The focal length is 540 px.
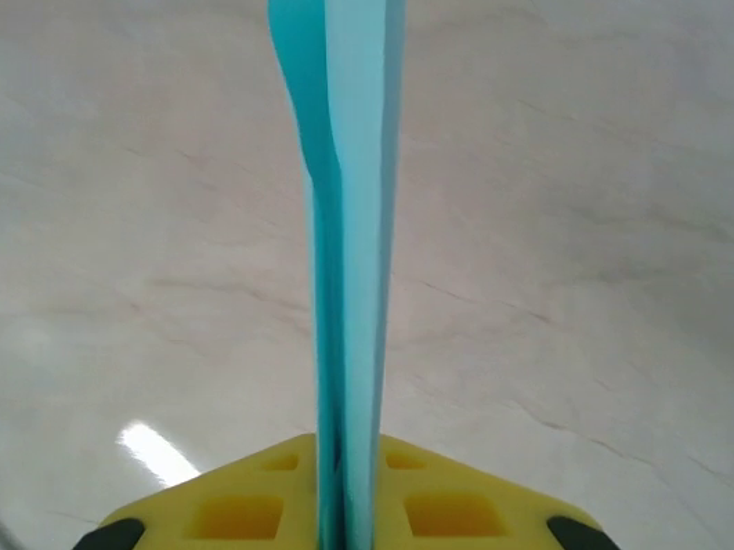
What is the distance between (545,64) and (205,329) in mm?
256

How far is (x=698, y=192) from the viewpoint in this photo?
0.293 metres

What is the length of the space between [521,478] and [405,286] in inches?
4.48

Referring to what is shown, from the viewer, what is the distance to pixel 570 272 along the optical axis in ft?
0.967

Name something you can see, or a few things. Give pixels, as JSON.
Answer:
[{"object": "paper plane", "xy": [354, 241]}]

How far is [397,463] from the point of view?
0.081 meters

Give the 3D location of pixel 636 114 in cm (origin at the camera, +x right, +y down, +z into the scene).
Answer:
(15.0, -9.0, 30.7)

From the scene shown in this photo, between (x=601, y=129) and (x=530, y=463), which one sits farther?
(x=601, y=129)

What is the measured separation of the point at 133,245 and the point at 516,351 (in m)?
0.242

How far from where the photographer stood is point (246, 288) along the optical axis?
323 millimetres

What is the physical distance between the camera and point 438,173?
0.319 metres

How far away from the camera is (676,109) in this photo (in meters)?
0.304

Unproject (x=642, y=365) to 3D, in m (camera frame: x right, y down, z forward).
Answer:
(0.137, 0.045, 0.280)

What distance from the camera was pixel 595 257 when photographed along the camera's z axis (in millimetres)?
295

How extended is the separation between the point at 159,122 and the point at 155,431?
0.202 m

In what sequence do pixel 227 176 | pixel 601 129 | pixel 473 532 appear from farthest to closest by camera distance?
pixel 227 176, pixel 601 129, pixel 473 532

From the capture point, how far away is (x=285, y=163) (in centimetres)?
33.6

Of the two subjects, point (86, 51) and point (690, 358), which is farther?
point (86, 51)
